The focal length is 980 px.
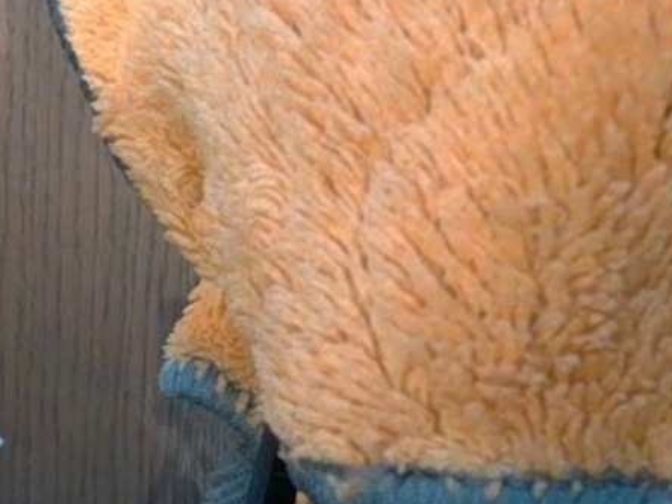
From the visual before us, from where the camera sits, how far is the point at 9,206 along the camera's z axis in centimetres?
44.4

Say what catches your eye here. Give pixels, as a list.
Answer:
- cloth [538,150]

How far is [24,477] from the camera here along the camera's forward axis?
1.608 ft

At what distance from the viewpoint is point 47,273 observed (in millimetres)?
453

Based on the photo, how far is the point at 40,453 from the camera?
485mm

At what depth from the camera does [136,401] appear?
1.543ft

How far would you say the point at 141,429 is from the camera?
0.47 m

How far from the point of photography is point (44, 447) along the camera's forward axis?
0.48 metres

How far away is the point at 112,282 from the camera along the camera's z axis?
1.480 feet
